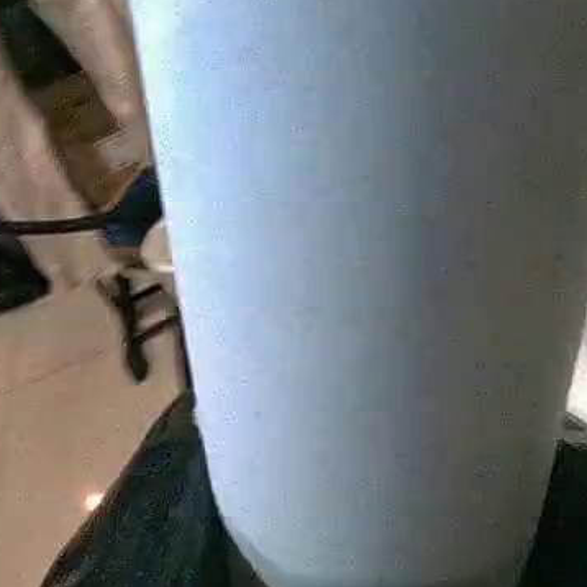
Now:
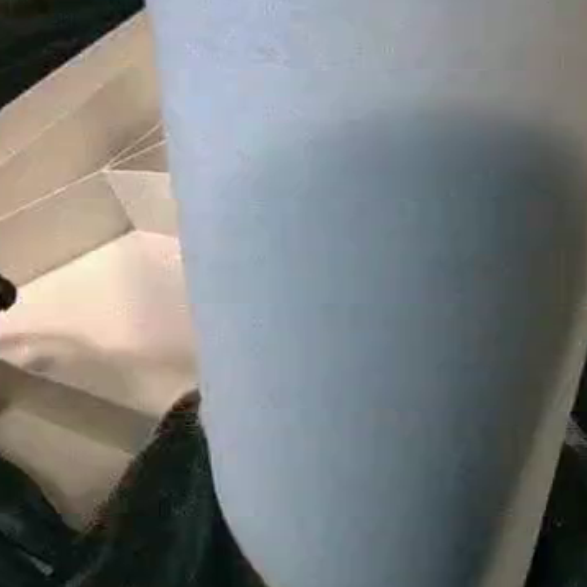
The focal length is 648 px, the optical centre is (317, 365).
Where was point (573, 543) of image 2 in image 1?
on the gripper
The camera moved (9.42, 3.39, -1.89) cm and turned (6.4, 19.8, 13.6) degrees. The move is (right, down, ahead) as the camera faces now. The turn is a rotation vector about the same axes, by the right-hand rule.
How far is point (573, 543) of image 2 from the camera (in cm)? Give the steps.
In image 1: it moves with the camera, so can't triangulate
Depth ≈ 6.8 cm
